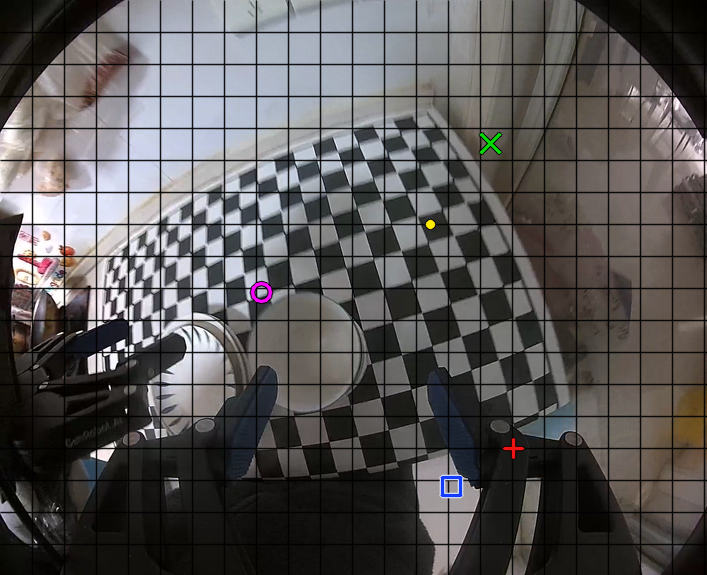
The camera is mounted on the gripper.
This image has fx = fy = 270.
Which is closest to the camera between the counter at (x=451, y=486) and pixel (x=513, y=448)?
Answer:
pixel (x=513, y=448)
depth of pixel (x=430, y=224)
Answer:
approximately 0.351 m
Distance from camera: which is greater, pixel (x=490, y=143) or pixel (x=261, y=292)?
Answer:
pixel (x=490, y=143)
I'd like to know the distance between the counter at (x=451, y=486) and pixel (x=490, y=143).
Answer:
approximately 1.121 m
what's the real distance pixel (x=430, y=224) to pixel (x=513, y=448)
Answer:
approximately 0.324 m
